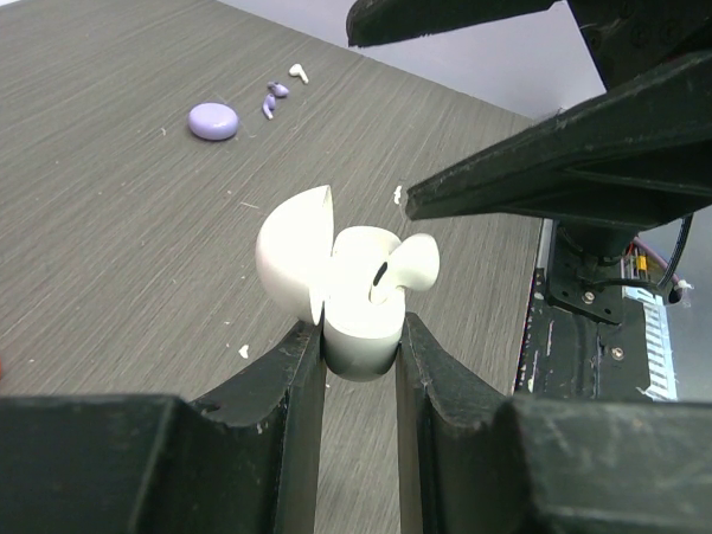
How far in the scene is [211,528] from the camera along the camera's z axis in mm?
48

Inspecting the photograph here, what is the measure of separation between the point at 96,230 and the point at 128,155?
0.100 meters

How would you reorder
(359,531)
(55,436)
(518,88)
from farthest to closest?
1. (518,88)
2. (359,531)
3. (55,436)

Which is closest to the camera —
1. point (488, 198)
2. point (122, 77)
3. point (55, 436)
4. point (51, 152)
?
point (55, 436)

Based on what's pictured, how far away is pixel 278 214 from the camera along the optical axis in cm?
11.9

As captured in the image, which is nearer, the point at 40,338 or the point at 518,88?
the point at 40,338

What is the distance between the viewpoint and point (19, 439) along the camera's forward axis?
0.106 feet

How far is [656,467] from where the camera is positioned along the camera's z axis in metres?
0.031

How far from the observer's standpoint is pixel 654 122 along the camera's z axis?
89 millimetres

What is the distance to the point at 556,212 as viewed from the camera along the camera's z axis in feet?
0.425

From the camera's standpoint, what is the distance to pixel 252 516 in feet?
0.202

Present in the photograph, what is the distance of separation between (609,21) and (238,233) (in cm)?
31.9

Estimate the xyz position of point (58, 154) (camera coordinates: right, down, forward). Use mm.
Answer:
(-270, -102, 421)

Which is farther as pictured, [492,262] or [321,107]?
[321,107]

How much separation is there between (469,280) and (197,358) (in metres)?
0.237

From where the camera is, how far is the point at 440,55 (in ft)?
2.265

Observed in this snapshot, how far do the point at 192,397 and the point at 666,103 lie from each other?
0.955ft

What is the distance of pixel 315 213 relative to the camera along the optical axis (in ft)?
0.393

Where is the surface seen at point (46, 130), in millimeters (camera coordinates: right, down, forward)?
(-293, -129, 439)

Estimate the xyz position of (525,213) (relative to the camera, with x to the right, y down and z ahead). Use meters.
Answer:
(0.048, -0.015, 0.130)

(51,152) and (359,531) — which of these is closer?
(359,531)

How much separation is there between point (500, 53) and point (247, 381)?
70.5cm
